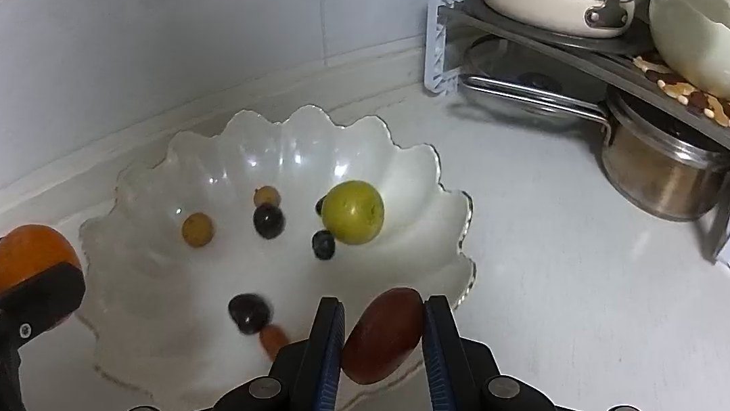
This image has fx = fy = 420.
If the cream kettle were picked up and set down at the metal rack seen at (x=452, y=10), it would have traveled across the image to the left.
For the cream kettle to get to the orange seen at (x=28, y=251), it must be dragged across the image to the left.
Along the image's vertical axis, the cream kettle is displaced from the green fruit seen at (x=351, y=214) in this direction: up.
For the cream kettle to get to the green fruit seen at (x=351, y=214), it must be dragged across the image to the left.
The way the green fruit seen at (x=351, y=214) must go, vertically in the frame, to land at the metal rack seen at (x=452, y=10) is up.
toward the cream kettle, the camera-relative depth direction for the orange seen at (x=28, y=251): farther
